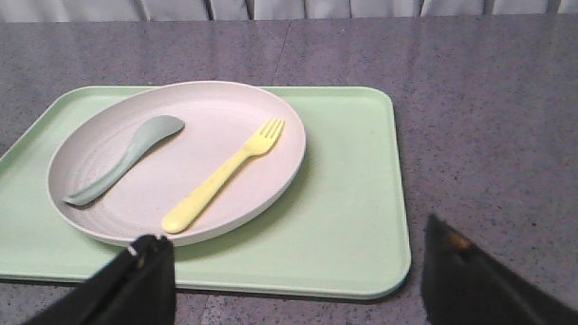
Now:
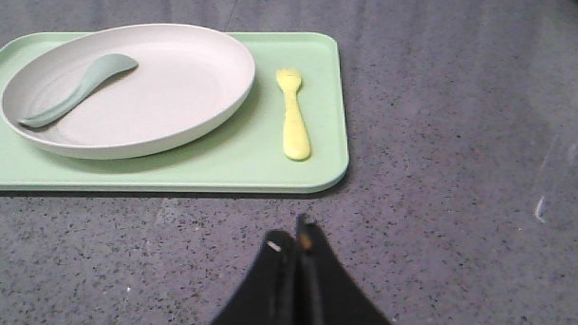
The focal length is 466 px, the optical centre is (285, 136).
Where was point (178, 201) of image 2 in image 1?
[225, 301]
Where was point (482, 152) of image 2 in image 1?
[563, 247]
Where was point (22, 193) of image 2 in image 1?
[66, 282]
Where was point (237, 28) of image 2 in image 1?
[285, 79]
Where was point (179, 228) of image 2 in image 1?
out of view
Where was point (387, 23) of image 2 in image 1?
[446, 72]
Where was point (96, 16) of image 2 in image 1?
[143, 63]
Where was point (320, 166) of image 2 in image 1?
[377, 263]
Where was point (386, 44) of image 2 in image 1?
[446, 99]
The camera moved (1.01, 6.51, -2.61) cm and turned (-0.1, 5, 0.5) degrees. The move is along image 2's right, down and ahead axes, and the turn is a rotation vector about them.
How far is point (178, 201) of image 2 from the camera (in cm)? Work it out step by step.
In image 1: (225, 301)
Lens distortion: small
Without the rotation = (225, 301) rotated by (0.1, -5, -0.5) degrees = (185, 303)
Shift in y = 303 − 201 = 102 px
Pixels from centre = 303 − 136 = 167 px
Depth = (focal length × move down − pixels from centre × move ahead) / shift = (466 × 6.51 − 167 × (-2.61)) / 102 = (3033.66 − (-435.87)) / 102 = 3469.53 / 102 = 34.0 cm
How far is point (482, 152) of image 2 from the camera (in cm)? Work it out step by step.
In image 1: (563, 247)
Lens distortion: small
Without the rotation = (563, 247) rotated by (0.1, -5, -0.5) degrees = (511, 239)
Shift in y = 239 − 152 = 87 px
Pixels from centre = 239 − 136 = 103 px
Depth = (focal length × move down − pixels from centre × move ahead) / shift = (466 × 6.51 − 103 × (-2.61)) / 87 = (3033.66 − (-268.83)) / 87 = 3302.49 / 87 = 38.0 cm
